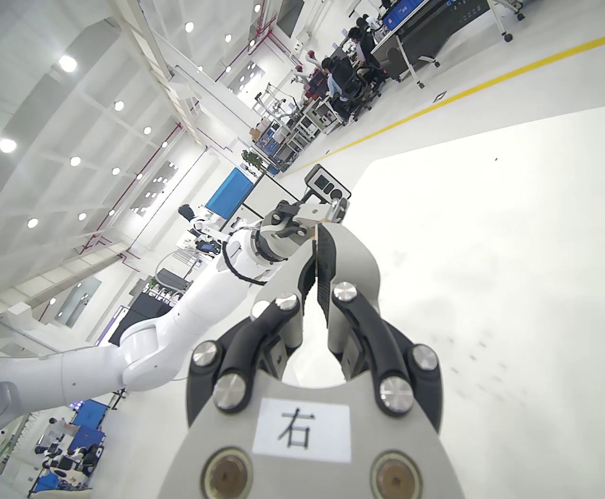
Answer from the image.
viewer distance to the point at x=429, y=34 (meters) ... 2.24
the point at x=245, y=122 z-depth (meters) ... 4.58
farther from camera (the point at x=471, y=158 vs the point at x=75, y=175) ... point at x=75, y=175
